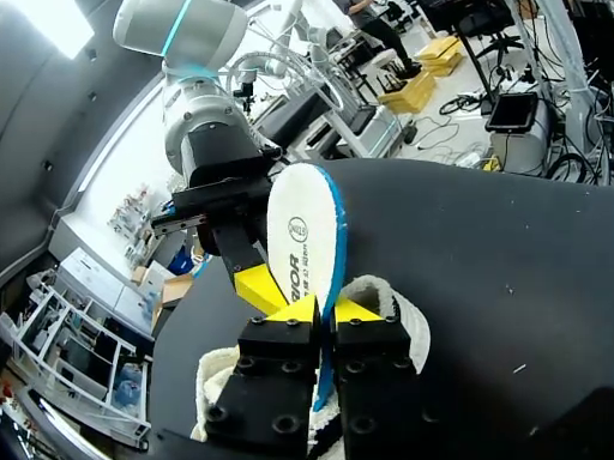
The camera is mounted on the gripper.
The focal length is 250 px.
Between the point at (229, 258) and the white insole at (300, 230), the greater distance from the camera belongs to the point at (229, 258).
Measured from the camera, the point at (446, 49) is 174.9cm away.
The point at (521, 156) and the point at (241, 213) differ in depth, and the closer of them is the point at (241, 213).
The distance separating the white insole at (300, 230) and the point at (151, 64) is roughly 509.8cm.
